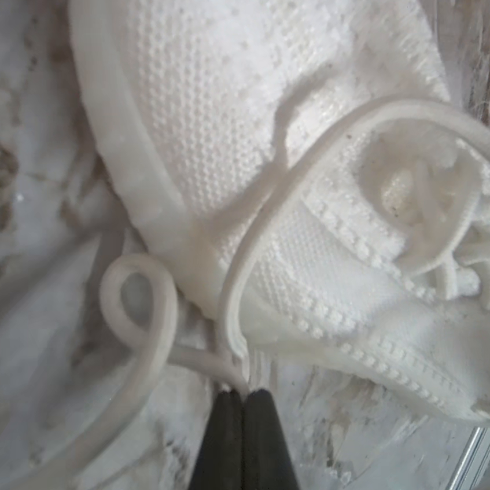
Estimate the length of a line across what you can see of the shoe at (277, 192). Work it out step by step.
Actual span ≈ 9.3 cm
Opposite edges: (103, 306), (446, 82)
Span in pixels = sqrt((446 - 103)^2 + (306 - 82)^2) = 410 px
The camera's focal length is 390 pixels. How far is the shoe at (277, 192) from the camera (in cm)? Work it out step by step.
Depth = focal length * actual span / span in pixels = 390 * 9.3 / 410 = 8.8 cm
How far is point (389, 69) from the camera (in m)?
0.08
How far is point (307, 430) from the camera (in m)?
0.15
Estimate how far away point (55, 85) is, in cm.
7.9
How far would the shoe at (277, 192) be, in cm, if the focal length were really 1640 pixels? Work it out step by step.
Depth = focal length * actual span / span in pixels = 1640 * 9.3 / 410 = 37.2 cm
